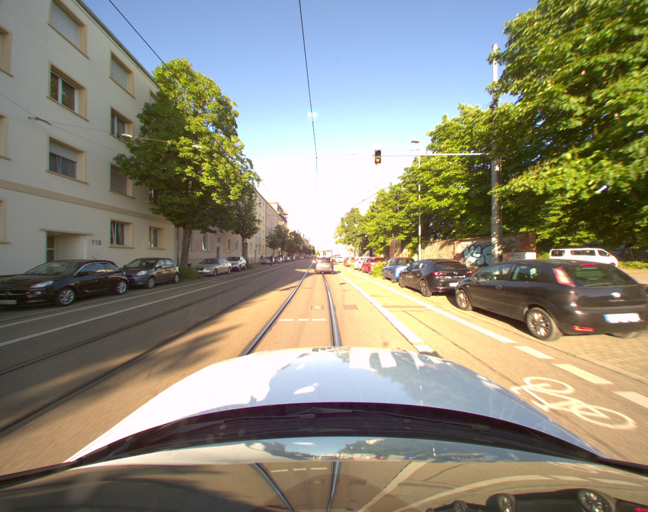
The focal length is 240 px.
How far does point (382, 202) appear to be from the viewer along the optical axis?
97.6 feet

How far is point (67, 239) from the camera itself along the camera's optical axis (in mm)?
12113

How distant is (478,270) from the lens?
256 inches

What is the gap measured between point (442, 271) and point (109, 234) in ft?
56.6

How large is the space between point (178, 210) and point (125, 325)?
34.3ft

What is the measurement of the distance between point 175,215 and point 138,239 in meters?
3.09

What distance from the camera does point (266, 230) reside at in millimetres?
56227

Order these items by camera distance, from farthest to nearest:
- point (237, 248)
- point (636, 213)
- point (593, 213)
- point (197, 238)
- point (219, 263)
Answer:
1. point (237, 248)
2. point (197, 238)
3. point (219, 263)
4. point (593, 213)
5. point (636, 213)

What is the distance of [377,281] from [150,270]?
1220 cm

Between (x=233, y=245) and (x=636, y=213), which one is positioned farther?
(x=233, y=245)

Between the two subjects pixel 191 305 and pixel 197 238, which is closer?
pixel 191 305

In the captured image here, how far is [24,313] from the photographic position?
6.84 metres

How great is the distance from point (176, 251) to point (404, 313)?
784 inches

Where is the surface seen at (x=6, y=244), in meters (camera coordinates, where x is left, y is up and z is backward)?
(12.14, 0.38, -9.13)

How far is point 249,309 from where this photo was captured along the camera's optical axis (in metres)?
6.84

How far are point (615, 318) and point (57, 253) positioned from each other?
19861 mm

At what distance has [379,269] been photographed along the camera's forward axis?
59.6ft

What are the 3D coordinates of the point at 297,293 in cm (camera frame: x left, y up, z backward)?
(129, -159, -1010)

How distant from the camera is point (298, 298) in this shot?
8775 mm

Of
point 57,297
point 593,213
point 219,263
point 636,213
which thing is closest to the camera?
point 636,213

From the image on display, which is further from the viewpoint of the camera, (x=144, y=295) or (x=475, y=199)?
(x=475, y=199)

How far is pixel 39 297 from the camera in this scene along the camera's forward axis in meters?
7.20

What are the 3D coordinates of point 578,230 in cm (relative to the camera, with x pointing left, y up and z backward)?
(-1009, 94, -980)
